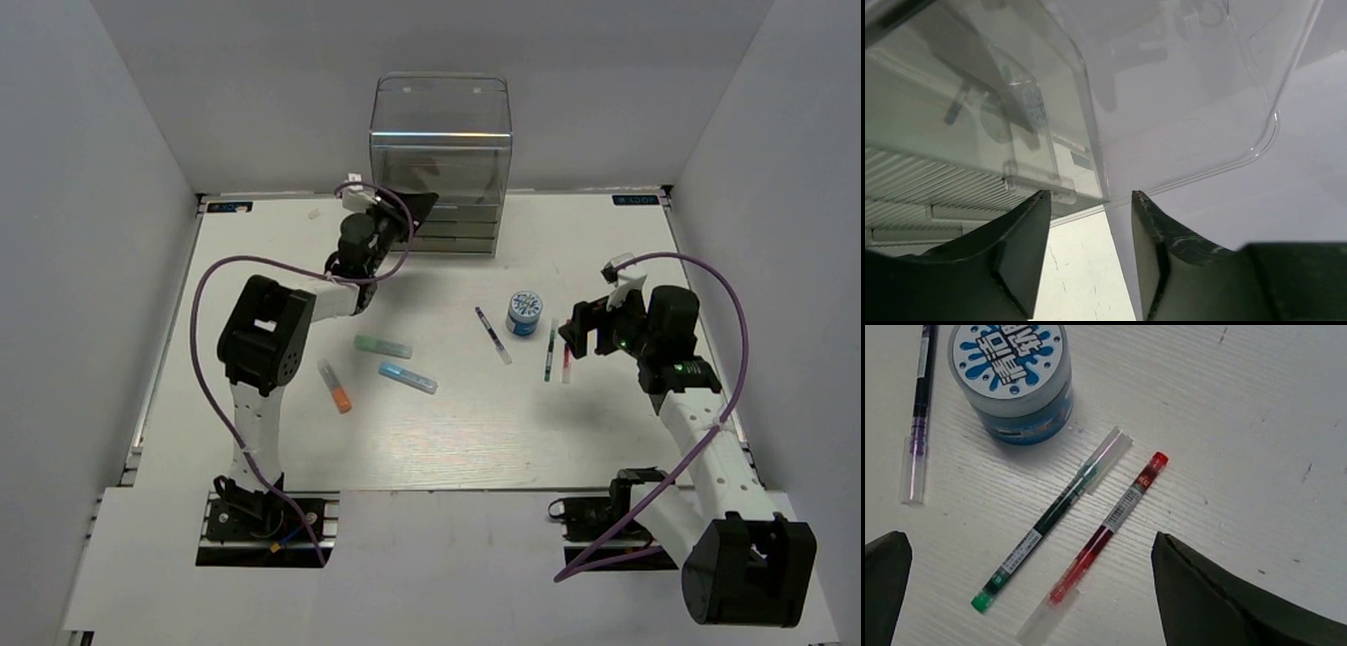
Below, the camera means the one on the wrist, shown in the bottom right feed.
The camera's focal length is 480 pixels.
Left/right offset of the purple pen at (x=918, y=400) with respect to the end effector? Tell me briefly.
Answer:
Probably 8.2 centimetres left.
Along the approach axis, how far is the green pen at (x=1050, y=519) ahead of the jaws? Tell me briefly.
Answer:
Roughly 9.0 centimetres ahead of the tips.
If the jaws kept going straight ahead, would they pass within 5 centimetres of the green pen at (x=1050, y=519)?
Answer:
No
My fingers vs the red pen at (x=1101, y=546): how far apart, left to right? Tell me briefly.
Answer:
I'd say 3.7 centimetres right.
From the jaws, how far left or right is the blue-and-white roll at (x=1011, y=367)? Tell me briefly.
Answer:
Maybe 1.4 centimetres left.
